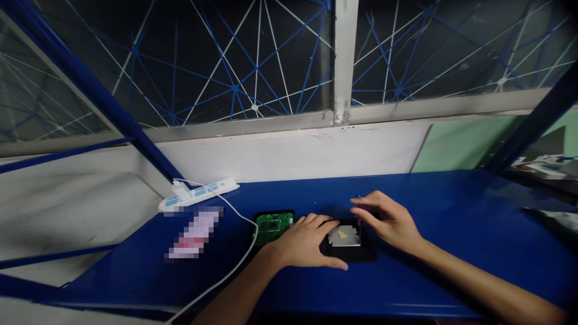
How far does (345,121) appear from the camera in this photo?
48.9 centimetres

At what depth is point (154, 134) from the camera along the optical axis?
0.567 meters

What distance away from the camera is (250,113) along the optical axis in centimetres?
49.4

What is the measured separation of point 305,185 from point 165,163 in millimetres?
531

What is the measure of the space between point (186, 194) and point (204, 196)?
54 millimetres

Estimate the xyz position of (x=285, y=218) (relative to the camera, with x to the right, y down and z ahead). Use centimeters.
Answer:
(-2.6, 20.2, 37.6)

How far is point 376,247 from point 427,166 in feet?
1.516

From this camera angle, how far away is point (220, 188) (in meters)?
0.524

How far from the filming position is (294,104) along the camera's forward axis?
0.469 m

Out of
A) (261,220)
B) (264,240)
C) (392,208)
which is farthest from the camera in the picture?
(261,220)

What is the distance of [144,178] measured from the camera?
64.8cm

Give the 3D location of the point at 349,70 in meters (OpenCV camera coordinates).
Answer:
(0.151, -0.333, 0.396)

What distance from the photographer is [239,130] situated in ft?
1.753

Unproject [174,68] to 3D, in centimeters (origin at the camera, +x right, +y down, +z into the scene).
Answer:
(-35.6, -35.8, 41.4)

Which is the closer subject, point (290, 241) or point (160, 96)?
point (290, 241)

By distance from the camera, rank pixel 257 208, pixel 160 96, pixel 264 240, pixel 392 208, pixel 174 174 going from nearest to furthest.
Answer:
pixel 392 208
pixel 264 240
pixel 257 208
pixel 160 96
pixel 174 174

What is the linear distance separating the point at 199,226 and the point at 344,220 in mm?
373

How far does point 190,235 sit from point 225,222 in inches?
3.34

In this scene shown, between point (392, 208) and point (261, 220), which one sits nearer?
point (392, 208)

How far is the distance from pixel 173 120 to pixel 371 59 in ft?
2.338

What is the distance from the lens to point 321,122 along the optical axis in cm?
49.6

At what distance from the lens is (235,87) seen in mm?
440

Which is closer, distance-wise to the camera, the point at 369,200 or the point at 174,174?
the point at 369,200
